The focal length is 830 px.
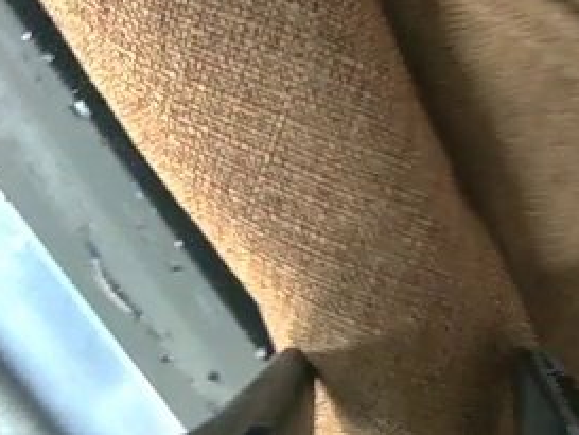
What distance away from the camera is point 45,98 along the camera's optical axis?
10.68 inches

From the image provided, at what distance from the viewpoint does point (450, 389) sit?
134 mm

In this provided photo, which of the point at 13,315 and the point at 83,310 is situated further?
the point at 13,315

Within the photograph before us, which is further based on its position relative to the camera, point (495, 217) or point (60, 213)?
point (60, 213)

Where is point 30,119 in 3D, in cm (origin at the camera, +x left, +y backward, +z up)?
(8.3, -28.8, 3.1)

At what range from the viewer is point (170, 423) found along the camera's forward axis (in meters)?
0.382

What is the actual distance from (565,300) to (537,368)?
0.022m

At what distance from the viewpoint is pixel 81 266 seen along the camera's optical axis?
0.331 meters

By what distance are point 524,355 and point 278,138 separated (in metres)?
0.054

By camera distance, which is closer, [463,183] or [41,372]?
[463,183]

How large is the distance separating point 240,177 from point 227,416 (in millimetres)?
37

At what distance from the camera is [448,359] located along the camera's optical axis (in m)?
0.132

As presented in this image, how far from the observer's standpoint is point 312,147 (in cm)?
12.4

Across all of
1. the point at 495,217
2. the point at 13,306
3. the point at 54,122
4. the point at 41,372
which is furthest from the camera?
the point at 41,372

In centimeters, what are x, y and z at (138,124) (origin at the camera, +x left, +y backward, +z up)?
(2.3, -13.6, 1.4)

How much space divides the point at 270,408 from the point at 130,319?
0.219m

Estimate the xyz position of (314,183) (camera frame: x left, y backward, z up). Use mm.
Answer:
(-4, -125, 5)

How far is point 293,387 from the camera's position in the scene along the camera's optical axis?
0.412ft

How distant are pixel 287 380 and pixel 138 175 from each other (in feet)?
0.471

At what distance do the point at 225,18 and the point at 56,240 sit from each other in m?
0.236

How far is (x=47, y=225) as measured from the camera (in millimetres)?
336

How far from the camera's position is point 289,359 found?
137mm

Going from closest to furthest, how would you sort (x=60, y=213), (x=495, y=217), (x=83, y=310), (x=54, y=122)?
1. (x=495, y=217)
2. (x=54, y=122)
3. (x=60, y=213)
4. (x=83, y=310)
